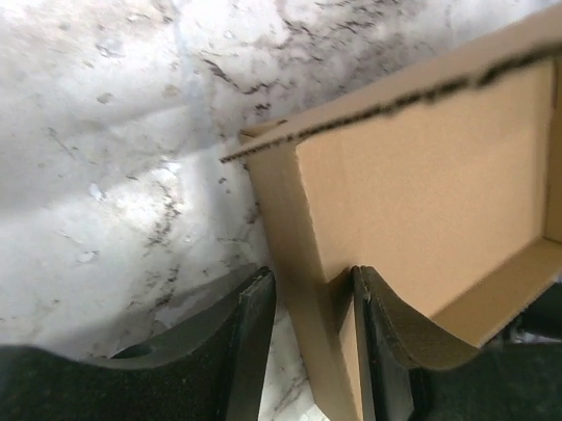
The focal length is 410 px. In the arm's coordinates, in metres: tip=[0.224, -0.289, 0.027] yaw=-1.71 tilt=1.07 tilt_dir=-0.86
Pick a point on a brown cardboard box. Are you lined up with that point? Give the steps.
Brown cardboard box: at (449, 178)
Where the gripper would land if lowered straight down: (313, 273)
Gap right in the picture ≈ 0.091 m
Gap up in the picture ≈ 0.032 m
Picture right, in the arm's axes = (cos(yaw), sin(yaw)) = (cos(-1.71), sin(-1.71)) = (-0.139, -0.990)
Picture up, in the arm's axes = (-sin(yaw), cos(yaw)) = (0.990, -0.139)
Move = gap right × picture right + gap up × picture up = 0.091 × (-0.139, -0.990) + 0.032 × (0.990, -0.139) = (0.019, -0.095) m
Goal = tip + move = (0.224, -0.289) + (0.019, -0.095) = (0.243, -0.384) m
Distance to move = √(0.019² + (-0.095)²) = 0.097 m
Lined up (within 0.02 m)? 0.097 ≥ 0.02, so no
